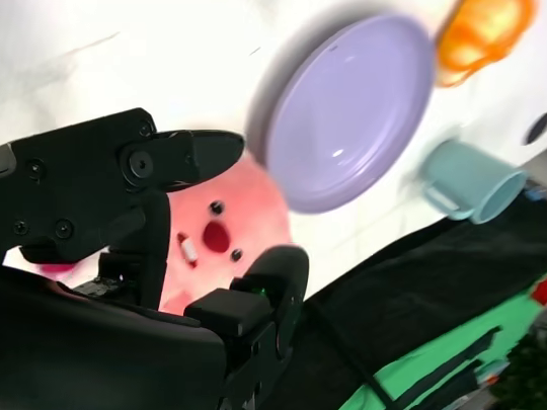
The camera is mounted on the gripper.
Width of the mug at (472, 183) please. I need it in centimetres. Answer: The mug at (472, 183) is roughly 11.8 cm across.
Could you estimate how far the mug at (472, 183) is from the camera in centimetres? Answer: From the lens, the mug at (472, 183) is about 47.5 cm away.
Estimate the distance between the camera and the plate at (344, 111). I need it in centimetres. Answer: Looking through the camera, the plate at (344, 111) is about 38.7 cm away.
The pumpkin toy at (481, 31) is how far from the camera in centimetres? Answer: In this image, the depth of the pumpkin toy at (481, 31) is roughly 36.2 cm.
